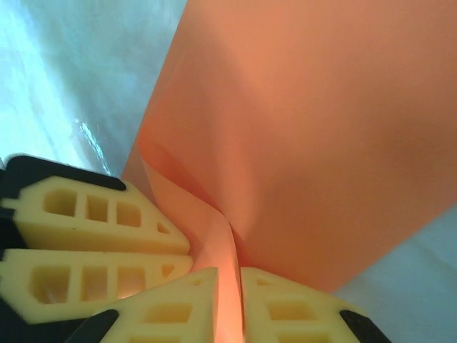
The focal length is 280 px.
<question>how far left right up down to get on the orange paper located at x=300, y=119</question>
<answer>right 20 mm / up 52 mm</answer>
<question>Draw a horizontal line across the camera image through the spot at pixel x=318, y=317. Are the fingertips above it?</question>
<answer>yes</answer>
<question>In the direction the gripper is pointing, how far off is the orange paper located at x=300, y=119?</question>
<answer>8 mm</answer>
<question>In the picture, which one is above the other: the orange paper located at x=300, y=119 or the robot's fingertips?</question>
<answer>the orange paper located at x=300, y=119</answer>
